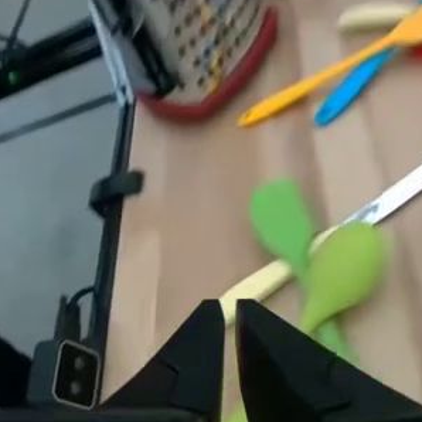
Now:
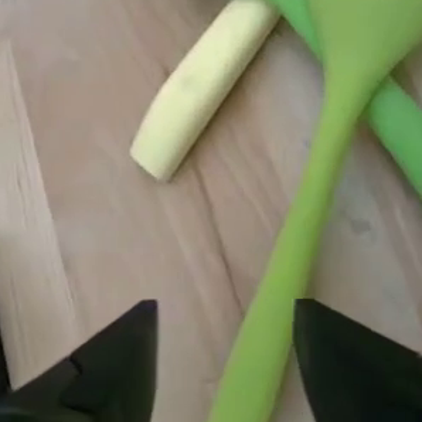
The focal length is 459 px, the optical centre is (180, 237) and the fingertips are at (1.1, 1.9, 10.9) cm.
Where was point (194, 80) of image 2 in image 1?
[249, 290]
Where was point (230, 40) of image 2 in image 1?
[271, 277]
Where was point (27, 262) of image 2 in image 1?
[130, 346]
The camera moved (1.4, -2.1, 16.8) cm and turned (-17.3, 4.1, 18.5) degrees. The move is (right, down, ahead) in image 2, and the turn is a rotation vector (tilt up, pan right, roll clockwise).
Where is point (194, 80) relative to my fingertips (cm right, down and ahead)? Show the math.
Same point in image 1: (249, 290)
Lens distortion: small
With the camera's turn undone = (249, 290) rotated by (17.3, -4.1, -18.5) degrees = (208, 133)
Shift in y = 133 - 80 = 53 px
Pixels from centre = 133 - 237 = -104 px
Depth = (focal length · move down - pixels from centre · move ahead) / shift = (459 · (-2.1) - (-104) · 16.8) / 53 = (-963.9 - (-1747.2)) / 53 = 783.3 / 53 = 14.8 cm
Right of the camera = (x - centre x) · depth / focal length = (194 - 180) · 14.8 / 459 = 0.5 cm
Down from the camera = (y - centre y) · depth / focal length = (80 - 237) · 14.8 / 459 = -5.1 cm
Offset = (right, down, depth) - fingertips = (0.5, -5.1, 14.8) - (1.1, 1.9, 10.9) = (-0.6, -7.0, 3.9) cm
Would closing now pinch that exact spot? no
